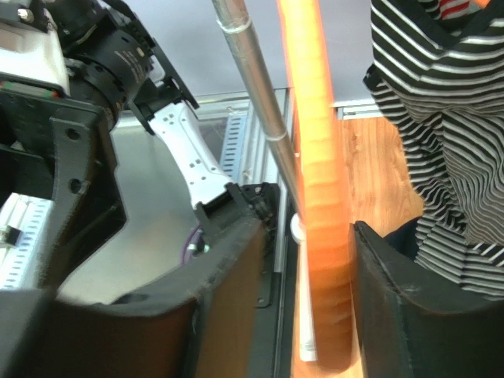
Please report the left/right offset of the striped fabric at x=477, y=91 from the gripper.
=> 111 mm right
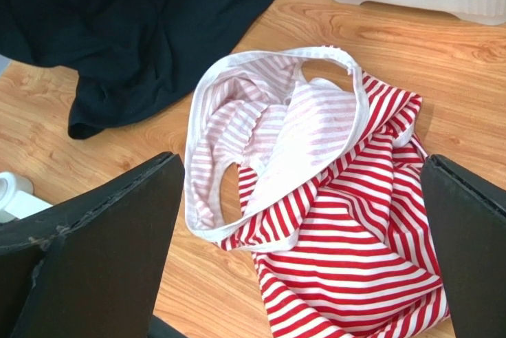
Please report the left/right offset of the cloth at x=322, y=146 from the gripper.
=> 19 mm right
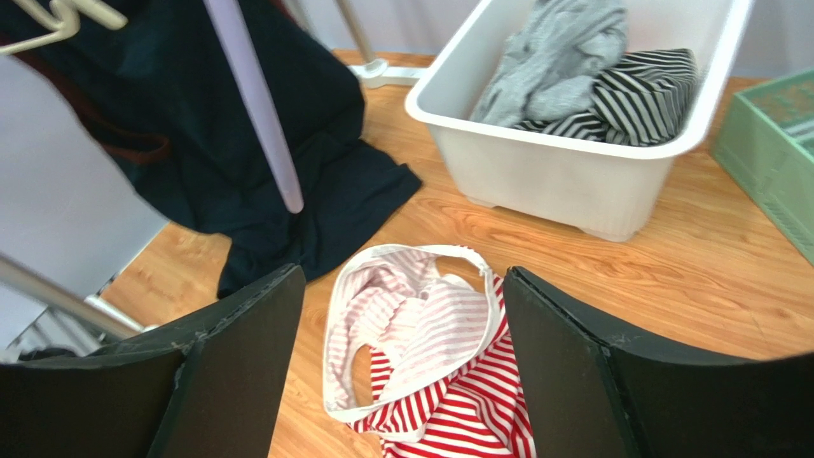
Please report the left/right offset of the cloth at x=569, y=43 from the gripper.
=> 180 mm right
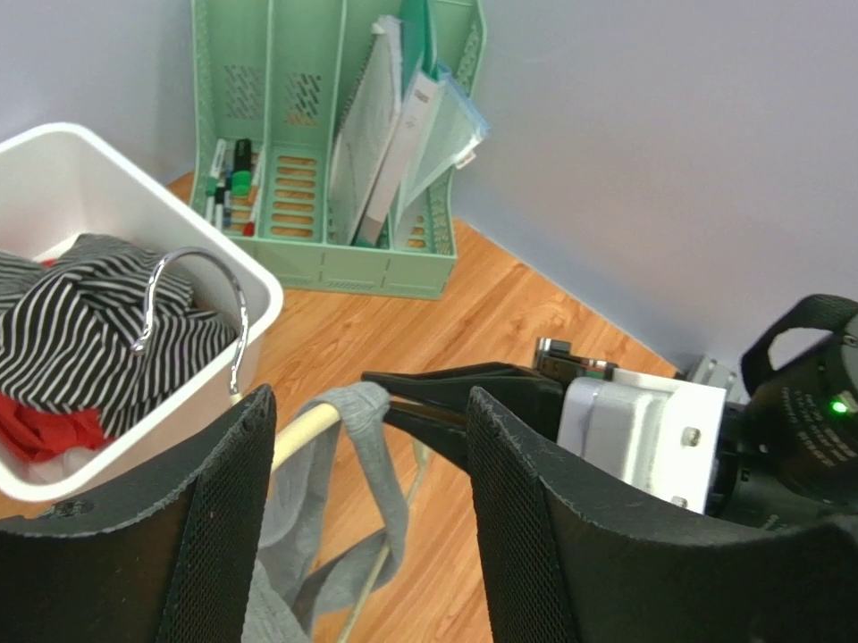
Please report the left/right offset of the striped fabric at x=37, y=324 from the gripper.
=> 273 mm left
